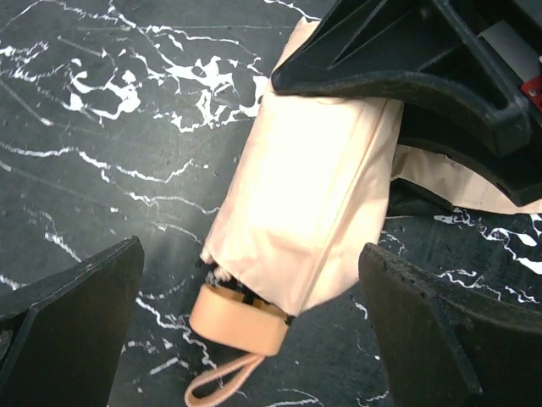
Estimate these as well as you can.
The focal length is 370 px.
Q1. How far do the fingertips need to slide left or right to match up with the compact tan umbrella at pixel (x=301, y=215) in inches?
A1. 0.9 right

Q2. How far does the hand need to go straight ahead to be even with the compact tan umbrella at pixel (x=301, y=215) in inches? Number only.
A2. 0.9

Q3. you're the gripper. is the light-tan handle at pixel (x=246, y=362) less than 5.5 inches from your fingertips? True or false?
A3. true

